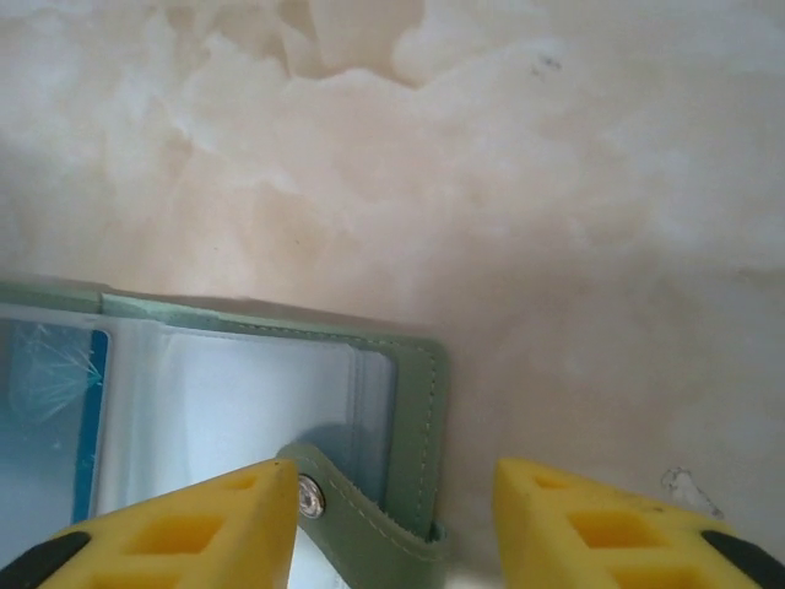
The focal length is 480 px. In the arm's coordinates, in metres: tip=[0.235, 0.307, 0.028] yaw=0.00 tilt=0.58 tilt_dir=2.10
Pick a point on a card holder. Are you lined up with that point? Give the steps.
Card holder: at (366, 533)
Going straight down, the gripper lands at: (417, 460)
Error right in the picture ~ -0.008 m
Error up in the picture ~ -0.012 m
Picture right, in the arm's axes = (cos(yaw), sin(yaw)) = (cos(0.00), sin(0.00)) = (1.000, 0.000)
Picture up, in the arm's axes = (-sin(yaw), cos(yaw)) = (0.000, 1.000)
Move = error right * picture right + error up * picture up = -0.008 * (1.000, 0.000) + (-0.012) * (0.000, 1.000) = (-0.008, -0.012) m
New position = tip + move = (0.235, 0.307) + (-0.008, -0.012) = (0.227, 0.295) m
Length of the move = sqrt((-0.008)**2 + (-0.012)**2) = 0.014 m
Lined up (within 0.02 m)? 0.014 < 0.02, so yes
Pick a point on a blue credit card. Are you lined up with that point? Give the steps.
Blue credit card: at (53, 365)
Going straight down, the gripper lands at: (417, 460)
Error right in the picture ~ -0.103 m
Error up in the picture ~ 0.019 m
Picture right, in the arm's axes = (cos(yaw), sin(yaw)) = (cos(0.00), sin(0.00)) = (1.000, 0.000)
Picture up, in the arm's axes = (-sin(yaw), cos(yaw)) = (0.000, 1.000)
Move = error right * picture right + error up * picture up = -0.103 * (1.000, 0.000) + 0.019 * (0.000, 1.000) = (-0.103, 0.019) m
New position = tip + move = (0.235, 0.307) + (-0.103, 0.019) = (0.132, 0.326) m
Length of the move = sqrt((-0.103)**2 + 0.019**2) = 0.105 m
Lined up (within 0.02 m)? 0.105 >= 0.02, so no
